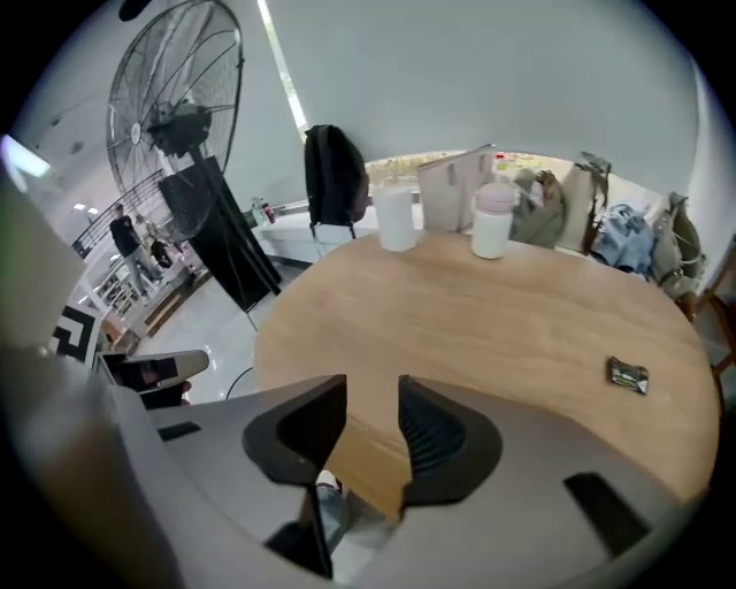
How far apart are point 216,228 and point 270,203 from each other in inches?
24.08

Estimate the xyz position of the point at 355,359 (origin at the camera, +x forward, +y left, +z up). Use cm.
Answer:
(22.7, 2.3, -8.9)

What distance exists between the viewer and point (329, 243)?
3.077 ft

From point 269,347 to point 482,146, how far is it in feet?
2.58

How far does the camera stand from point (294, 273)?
4.536 ft

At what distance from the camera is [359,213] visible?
0.77 metres

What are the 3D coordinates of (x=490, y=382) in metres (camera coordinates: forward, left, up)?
(0.161, -0.131, -0.099)

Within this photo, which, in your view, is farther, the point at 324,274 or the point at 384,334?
the point at 324,274

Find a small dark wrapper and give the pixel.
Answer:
(628, 375)

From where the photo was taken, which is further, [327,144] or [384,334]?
[327,144]

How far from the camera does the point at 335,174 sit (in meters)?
0.62

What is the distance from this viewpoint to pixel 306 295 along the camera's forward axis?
14.12 inches

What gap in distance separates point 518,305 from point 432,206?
0.34 m

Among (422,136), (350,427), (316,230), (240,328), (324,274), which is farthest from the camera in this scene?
(240,328)

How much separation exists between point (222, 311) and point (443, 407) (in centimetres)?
183.5

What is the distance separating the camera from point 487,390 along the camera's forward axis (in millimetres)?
156

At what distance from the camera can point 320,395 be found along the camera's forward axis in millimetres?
75

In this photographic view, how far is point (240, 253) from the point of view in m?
1.02
